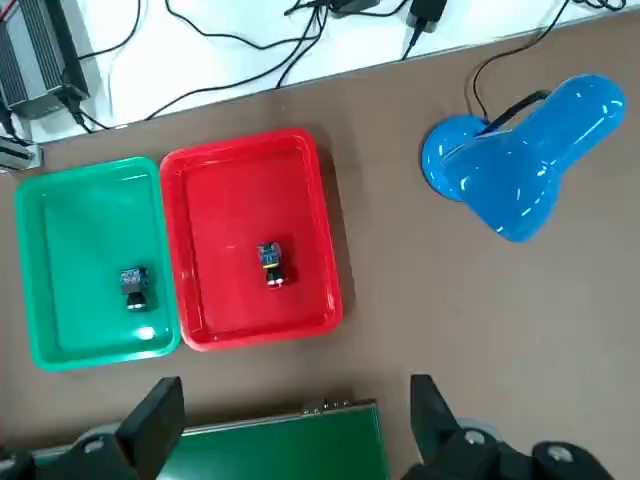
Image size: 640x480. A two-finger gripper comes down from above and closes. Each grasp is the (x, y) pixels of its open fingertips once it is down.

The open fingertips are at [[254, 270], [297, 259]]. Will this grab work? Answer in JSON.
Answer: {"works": true}

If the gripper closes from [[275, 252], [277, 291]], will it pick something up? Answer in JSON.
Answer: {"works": false, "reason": "finger_hits_object"}

